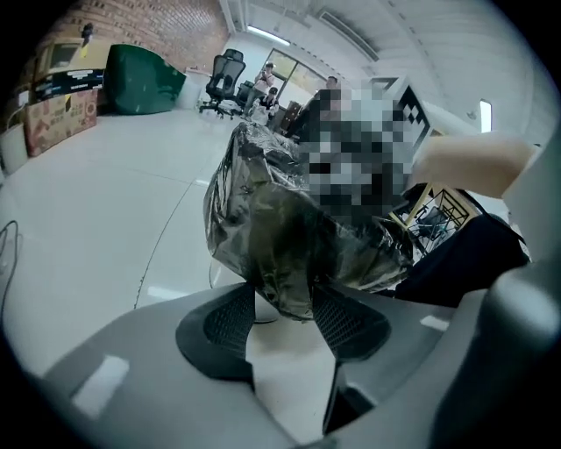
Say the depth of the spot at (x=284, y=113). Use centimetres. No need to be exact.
320cm
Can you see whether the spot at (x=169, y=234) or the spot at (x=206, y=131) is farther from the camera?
The spot at (x=206, y=131)
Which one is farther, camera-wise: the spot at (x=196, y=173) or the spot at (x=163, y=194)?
The spot at (x=196, y=173)
